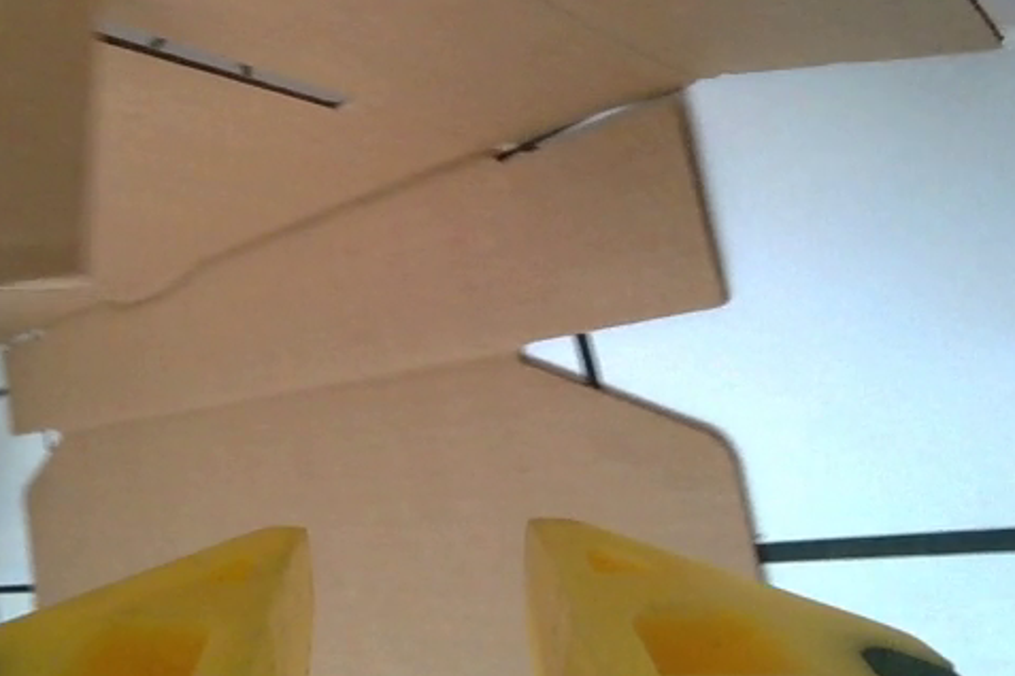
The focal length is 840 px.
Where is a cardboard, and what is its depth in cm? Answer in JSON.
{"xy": [490, 258], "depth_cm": 21.3}
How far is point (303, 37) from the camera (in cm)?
14.3
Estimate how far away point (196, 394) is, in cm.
30.6
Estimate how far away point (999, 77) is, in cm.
13.8
